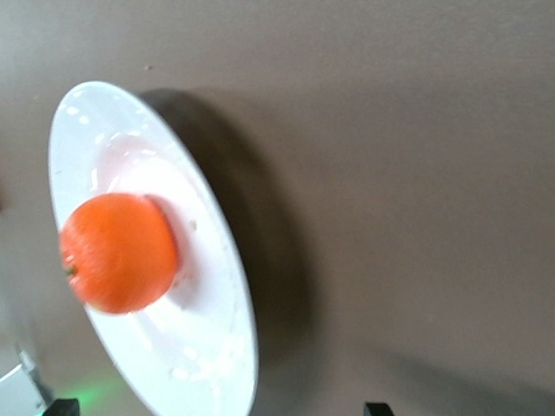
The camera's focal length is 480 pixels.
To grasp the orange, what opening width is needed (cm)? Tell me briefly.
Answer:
About 6.1 centimetres across.
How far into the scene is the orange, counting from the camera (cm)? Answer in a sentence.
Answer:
I'd estimate 25.6 centimetres.
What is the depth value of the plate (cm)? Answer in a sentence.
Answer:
The camera is 26.2 centimetres from the plate.
